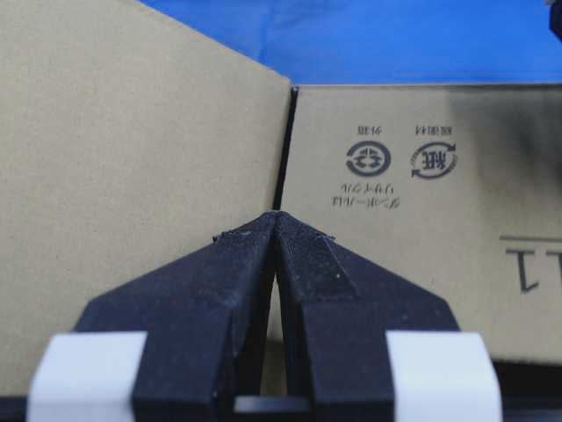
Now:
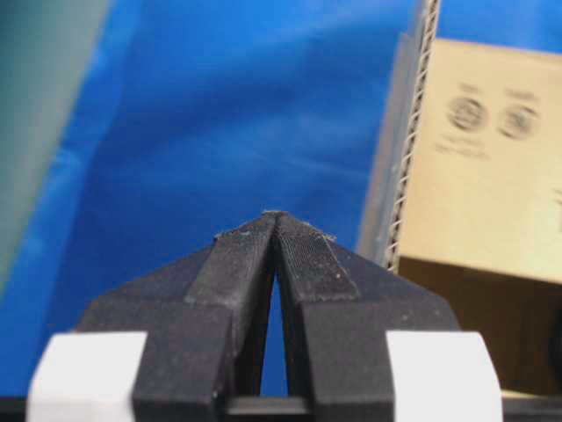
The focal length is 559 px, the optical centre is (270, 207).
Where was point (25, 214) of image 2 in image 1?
out of view
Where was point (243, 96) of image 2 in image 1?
hidden
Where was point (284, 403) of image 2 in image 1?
on the gripper
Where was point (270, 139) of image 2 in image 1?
hidden
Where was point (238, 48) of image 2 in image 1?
hidden
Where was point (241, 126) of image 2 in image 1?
hidden
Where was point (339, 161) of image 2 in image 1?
hidden
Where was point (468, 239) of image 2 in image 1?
hidden
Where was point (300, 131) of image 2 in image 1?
hidden
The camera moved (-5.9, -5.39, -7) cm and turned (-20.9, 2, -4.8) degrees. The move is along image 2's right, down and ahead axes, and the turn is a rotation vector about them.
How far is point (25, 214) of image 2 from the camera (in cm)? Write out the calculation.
Match in image 1: out of view, so can't triangulate
Depth ≈ 33.7 cm
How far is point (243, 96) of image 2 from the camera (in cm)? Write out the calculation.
Match in image 1: hidden, so can't triangulate
Depth ≈ 35.2 cm
